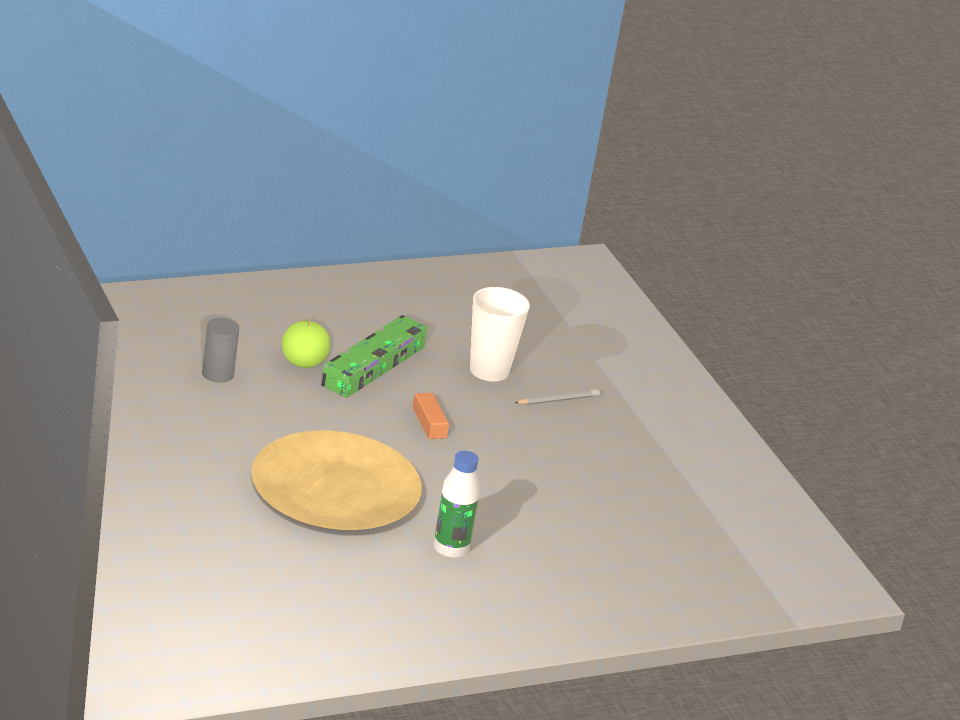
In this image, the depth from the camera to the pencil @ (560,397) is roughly 3.77 m.
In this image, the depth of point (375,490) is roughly 3.52 m.
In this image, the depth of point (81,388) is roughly 2.83 m.
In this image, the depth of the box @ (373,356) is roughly 3.74 m.
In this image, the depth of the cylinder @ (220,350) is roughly 3.67 m.
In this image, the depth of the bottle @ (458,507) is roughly 3.39 m.
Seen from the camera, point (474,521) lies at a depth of 3.43 m.
